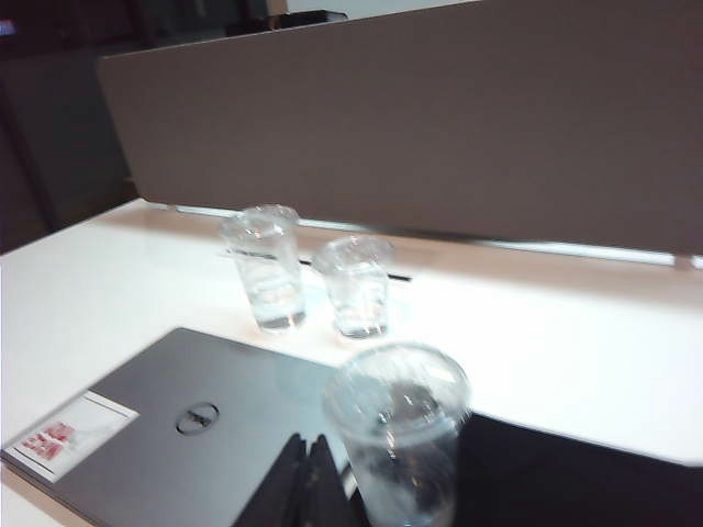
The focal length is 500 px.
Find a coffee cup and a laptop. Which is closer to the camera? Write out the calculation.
Coffee cup: at (399, 434), depth ≈ 29.0 cm
Laptop: at (208, 428), depth ≈ 46.6 cm
Depths: 29.0 < 46.6
Closer to the camera: coffee cup
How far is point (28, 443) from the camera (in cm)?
48.3
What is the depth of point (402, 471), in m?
0.305
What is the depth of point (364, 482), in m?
0.324
